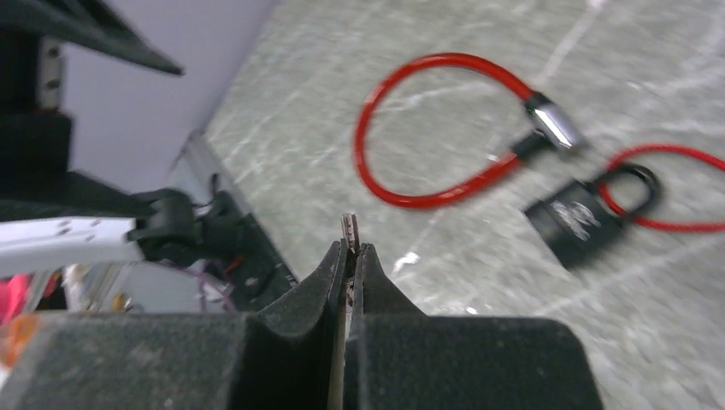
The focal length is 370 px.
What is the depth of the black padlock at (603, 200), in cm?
26.1
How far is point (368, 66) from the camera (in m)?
0.479
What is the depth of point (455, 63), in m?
0.394
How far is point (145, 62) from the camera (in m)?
0.195
